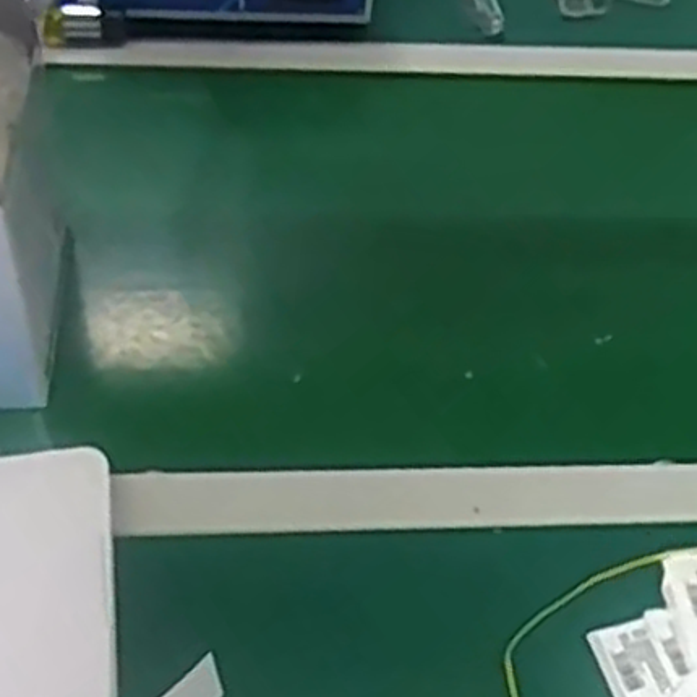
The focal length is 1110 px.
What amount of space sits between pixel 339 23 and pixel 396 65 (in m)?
0.067

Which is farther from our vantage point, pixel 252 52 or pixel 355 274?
pixel 252 52

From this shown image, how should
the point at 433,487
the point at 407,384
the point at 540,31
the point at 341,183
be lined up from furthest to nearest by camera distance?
the point at 540,31 > the point at 341,183 > the point at 407,384 > the point at 433,487

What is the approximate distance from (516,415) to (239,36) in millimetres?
433

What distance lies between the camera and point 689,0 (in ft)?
3.625

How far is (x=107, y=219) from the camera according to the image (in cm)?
87.7

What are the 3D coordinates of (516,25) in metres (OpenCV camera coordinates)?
(0.161, -0.310, 1.035)

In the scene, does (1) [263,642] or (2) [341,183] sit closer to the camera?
(1) [263,642]

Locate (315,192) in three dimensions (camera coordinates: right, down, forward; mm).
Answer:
(-28, -131, 922)

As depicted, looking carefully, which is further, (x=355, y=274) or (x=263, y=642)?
(x=355, y=274)

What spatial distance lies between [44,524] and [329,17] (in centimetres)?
56.1

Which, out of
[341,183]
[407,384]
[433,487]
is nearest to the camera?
[433,487]

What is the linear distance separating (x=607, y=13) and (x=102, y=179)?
525mm

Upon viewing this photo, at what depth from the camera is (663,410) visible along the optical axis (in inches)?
30.08

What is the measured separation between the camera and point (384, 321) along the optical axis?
2.553ft

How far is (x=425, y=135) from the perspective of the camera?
94.5 centimetres

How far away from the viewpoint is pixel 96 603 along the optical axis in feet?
1.954

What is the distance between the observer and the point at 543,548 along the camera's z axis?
683 mm

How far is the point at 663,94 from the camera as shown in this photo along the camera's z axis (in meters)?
0.997

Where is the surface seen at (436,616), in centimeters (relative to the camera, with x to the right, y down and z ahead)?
(5.0, 15.1, 63.9)

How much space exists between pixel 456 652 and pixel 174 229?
42.3 centimetres

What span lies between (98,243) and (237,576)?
0.338 m

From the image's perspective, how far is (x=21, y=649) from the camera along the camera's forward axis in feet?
1.900
